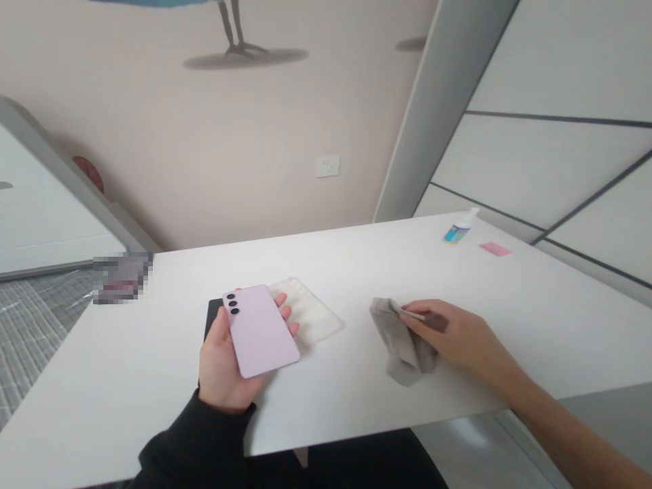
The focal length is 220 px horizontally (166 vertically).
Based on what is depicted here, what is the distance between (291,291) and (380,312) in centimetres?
15.0

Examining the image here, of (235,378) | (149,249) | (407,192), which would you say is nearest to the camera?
(235,378)

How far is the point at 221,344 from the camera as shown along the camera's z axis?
0.730 ft

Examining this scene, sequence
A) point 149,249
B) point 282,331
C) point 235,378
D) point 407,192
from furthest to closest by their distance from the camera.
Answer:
1. point 407,192
2. point 149,249
3. point 282,331
4. point 235,378

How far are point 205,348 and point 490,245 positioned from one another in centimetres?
58.4

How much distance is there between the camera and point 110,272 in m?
0.37

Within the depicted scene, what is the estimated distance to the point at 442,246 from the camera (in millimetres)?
523

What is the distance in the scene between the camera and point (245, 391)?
20.8cm

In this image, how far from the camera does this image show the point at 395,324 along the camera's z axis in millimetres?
340

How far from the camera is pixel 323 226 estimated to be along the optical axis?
43.11 inches

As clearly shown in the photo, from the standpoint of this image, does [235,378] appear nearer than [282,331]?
Yes

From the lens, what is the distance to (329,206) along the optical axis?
1.05 meters

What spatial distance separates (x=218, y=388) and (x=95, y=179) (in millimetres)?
853

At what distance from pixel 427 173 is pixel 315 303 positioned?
71.0cm

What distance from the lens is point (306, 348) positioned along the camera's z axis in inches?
12.02

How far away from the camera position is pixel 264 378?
0.769 ft

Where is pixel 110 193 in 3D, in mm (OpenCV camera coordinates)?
(-713, -228, 595)

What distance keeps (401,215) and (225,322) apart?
88.7 cm

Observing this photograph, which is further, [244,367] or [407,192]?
[407,192]

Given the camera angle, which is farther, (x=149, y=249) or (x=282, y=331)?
(x=149, y=249)

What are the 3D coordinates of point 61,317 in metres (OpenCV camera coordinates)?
(-0.734, 0.271, 0.466)

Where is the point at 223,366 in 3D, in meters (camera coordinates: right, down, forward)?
(-0.108, 0.172, 0.208)

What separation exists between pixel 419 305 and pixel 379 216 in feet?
2.57
